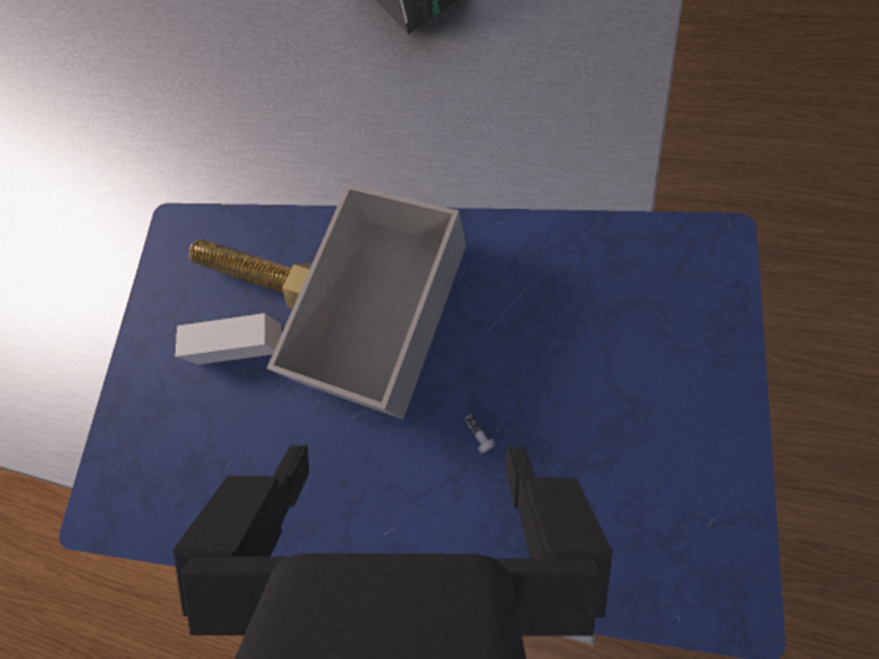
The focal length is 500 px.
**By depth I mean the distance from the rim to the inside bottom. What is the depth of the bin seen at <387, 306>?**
4.6cm

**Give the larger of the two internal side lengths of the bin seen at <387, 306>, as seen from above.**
12.7cm

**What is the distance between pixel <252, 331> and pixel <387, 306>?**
9.5cm

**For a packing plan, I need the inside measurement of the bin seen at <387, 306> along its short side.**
7.4cm

